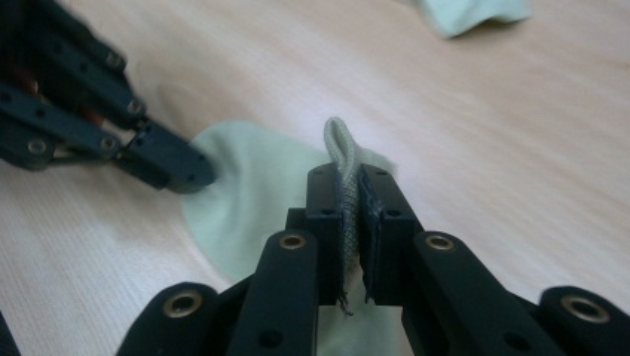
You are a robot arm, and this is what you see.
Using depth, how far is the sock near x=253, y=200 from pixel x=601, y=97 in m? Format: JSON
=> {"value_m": 0.218}
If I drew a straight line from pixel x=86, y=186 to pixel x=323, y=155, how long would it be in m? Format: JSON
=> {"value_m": 0.131}
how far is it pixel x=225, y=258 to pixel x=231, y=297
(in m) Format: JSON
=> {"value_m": 0.092}
